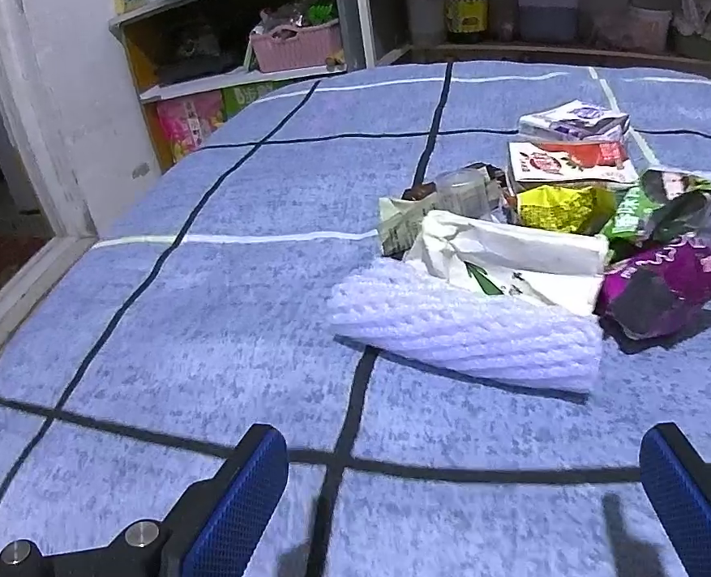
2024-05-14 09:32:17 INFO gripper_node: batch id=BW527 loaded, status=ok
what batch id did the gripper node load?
Batch id BW527
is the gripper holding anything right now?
No, there's nothing between its fingers.
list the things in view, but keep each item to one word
gripper, wrappers, packets, netting, cloth, shelves, basket, boxes
Which one's further back, point (193, 25) or the point at (148, 340)?
point (193, 25)
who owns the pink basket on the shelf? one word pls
Unknown
